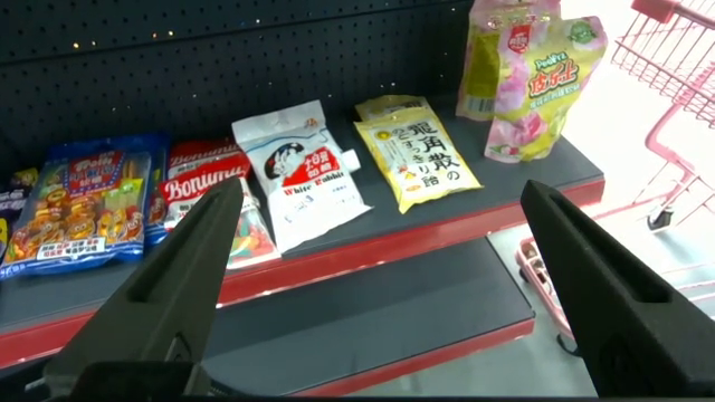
**Question:** Tell me how far it is between the point at x=107, y=64 and the point at x=472, y=308. In m, please.
**Answer:** 0.823

**Question:** For this image, determine the depth of the point at x=234, y=92. In m, please.
**Answer:** 0.592

**Question:** Say the depth of the point at x=400, y=53. In m, please.
**Answer:** 0.630

**Question:** Guess how far the point at x=472, y=308 is from the lens. In m, please.
**Answer:** 0.847

**Question:** What depth would a depth sensor at the camera report for the point at x=152, y=172 (m)?
**Answer:** 0.543

**Question:** distance camera the point at x=289, y=345
In m, please.
**Answer:** 0.795

